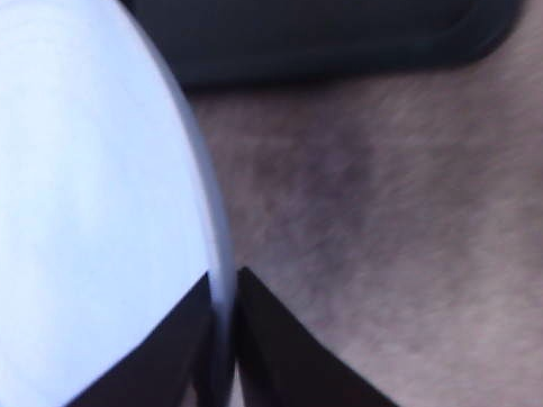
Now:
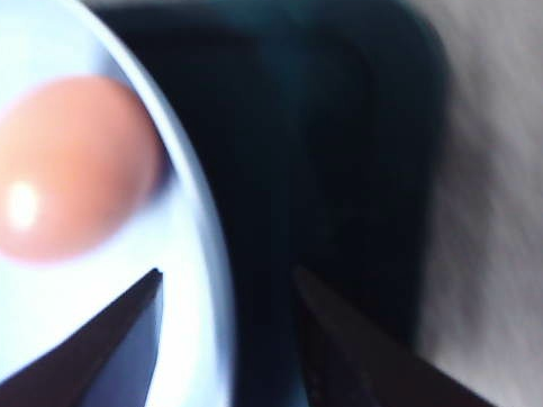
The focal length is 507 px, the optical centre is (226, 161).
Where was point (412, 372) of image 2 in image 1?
on the gripper
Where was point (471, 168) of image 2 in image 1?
out of view
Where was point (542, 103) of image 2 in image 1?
out of view
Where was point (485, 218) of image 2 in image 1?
out of view
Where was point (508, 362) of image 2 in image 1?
out of view
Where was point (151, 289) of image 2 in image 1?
on the gripper
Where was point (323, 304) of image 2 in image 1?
on the gripper
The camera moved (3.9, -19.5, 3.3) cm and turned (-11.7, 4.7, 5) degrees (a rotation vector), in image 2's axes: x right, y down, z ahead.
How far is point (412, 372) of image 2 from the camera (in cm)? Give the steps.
In image 1: it moves with the camera, so can't triangulate
Estimated depth ≈ 7.7 cm
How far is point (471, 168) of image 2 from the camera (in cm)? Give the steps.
In image 1: out of view, so can't triangulate
Estimated depth ≈ 10.2 cm
